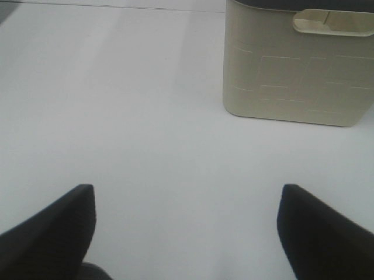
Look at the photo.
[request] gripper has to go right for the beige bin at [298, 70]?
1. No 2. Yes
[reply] 2
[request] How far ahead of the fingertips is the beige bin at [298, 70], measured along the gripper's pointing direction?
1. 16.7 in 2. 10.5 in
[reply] 2
